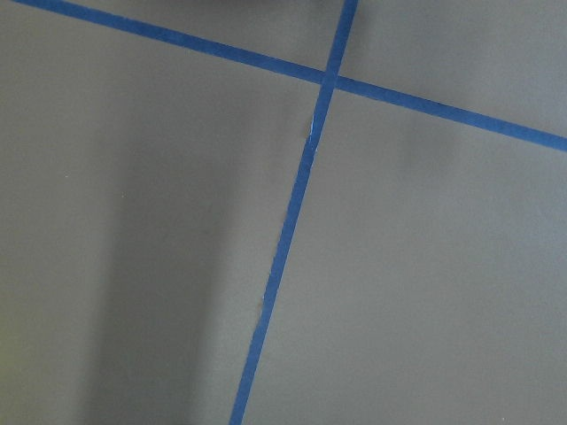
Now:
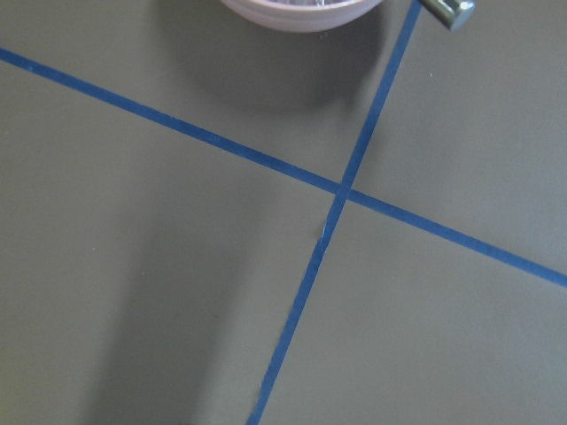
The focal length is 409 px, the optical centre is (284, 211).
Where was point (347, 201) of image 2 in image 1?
[335, 90]
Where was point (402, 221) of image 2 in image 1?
[399, 106]
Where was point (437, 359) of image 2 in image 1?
[448, 251]
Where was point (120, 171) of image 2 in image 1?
[80, 88]
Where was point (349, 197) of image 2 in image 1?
[337, 86]
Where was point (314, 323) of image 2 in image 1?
[312, 228]
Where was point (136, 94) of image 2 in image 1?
out of view
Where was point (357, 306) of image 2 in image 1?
[357, 206]
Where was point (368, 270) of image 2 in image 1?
[366, 165]
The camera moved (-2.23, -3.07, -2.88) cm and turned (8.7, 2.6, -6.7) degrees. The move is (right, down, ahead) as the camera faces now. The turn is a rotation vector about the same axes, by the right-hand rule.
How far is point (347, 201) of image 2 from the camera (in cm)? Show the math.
Same point in image 1: (335, 90)
Lens distortion: small
Corrected for the turn = (335, 90) rotated by (-8.7, -2.6, 6.7) degrees = (325, 161)
Shift in y = 161 − 201 = -40 px
Pixels from centre = 161 − 211 = -50 px
Depth = (focal length × move down − pixels from centre × move ahead) / shift = (409 × (-3.07) − (-50) × (-2.88)) / (-40) = (-1255.63 − 144) / (-40) = -1399.63 / (-40) = 35.0 cm
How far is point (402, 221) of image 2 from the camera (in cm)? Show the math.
Same point in image 1: (399, 106)
Lens distortion: small
Corrected for the turn = (399, 106) rotated by (-8.7, -2.6, 6.7) degrees = (384, 183)
Shift in y = 183 − 221 = -38 px
Pixels from centre = 183 − 211 = -28 px
Depth = (focal length × move down − pixels from centre × move ahead) / shift = (409 × (-3.07) − (-28) × (-2.88)) / (-38) = (-1255.63 − 80.64) / (-38) = -1336.27 / (-38) = 35.2 cm
